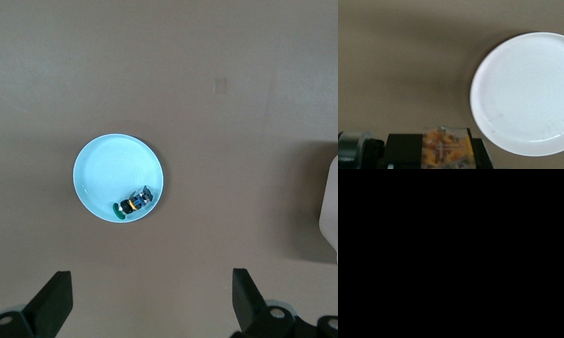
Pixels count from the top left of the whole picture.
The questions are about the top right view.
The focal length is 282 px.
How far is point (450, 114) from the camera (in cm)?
42.5
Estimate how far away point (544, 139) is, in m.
0.415
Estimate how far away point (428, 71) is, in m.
0.414
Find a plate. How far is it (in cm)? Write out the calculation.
Pixel: (539, 94)
Edges: (538, 32), (538, 156)
Apparent span = 156 - 32 = 124 px
Actual span ≈ 18.2 cm
Depth = focal length · actual span / apparent span = 282 · 18.2 / 124 = 41.4 cm
